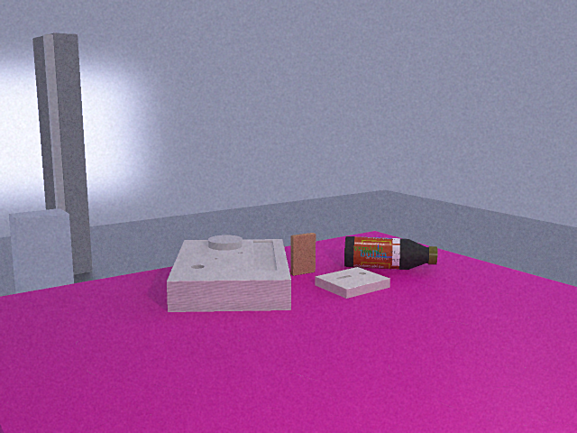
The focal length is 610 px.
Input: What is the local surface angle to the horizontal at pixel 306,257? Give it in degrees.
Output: 90
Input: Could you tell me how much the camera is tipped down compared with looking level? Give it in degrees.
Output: 12
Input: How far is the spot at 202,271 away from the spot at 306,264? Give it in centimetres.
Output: 19.8
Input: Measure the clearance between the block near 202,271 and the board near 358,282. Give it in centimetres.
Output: 4.3
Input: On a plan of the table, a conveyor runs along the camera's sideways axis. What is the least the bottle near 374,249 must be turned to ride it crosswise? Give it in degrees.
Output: 81
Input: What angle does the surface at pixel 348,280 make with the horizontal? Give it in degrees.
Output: 2
